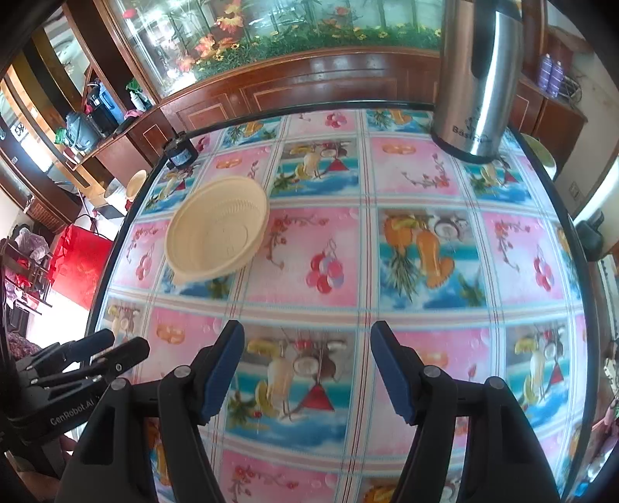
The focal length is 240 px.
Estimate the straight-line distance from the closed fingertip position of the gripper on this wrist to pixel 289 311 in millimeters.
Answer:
113

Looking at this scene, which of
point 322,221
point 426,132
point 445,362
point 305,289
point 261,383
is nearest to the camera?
point 445,362

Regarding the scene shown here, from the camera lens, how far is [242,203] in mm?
308

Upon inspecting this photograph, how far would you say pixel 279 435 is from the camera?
18.5 centimetres

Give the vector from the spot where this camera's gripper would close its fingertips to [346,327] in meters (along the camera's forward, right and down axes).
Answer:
(0.092, 0.037, 0.026)

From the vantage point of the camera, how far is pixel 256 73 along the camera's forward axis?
80.5 cm

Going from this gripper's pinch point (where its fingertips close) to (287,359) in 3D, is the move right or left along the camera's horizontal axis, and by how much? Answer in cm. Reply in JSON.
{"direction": "left", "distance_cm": 2.0}

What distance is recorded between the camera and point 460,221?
0.246 m

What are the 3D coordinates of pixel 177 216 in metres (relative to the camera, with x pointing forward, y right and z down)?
(0.279, -0.172, -0.060)

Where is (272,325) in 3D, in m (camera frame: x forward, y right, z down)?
(0.237, -0.035, 0.065)

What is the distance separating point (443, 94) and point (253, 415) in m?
0.469

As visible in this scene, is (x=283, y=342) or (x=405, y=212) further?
(x=405, y=212)

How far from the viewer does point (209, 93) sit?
89.2cm

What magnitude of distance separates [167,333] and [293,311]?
0.169m

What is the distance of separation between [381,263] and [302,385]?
5.77 inches

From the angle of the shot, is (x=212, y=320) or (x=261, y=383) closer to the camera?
(x=261, y=383)

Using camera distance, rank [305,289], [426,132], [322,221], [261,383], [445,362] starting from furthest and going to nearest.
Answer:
[426,132] > [322,221] > [305,289] > [261,383] > [445,362]

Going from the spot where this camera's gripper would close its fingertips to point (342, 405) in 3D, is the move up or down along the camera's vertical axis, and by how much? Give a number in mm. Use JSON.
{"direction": "down", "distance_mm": 95}

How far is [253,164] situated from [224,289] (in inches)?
8.45

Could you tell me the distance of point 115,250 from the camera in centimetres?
35.6

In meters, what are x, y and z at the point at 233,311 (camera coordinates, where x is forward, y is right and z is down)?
(0.253, -0.082, 0.055)

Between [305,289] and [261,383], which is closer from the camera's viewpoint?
[261,383]

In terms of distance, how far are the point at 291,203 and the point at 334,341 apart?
0.180m

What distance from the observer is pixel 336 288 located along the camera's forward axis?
0.789 feet

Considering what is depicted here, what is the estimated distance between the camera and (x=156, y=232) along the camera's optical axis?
13.60 inches

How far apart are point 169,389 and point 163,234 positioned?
0.348m

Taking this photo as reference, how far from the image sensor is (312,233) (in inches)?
10.87
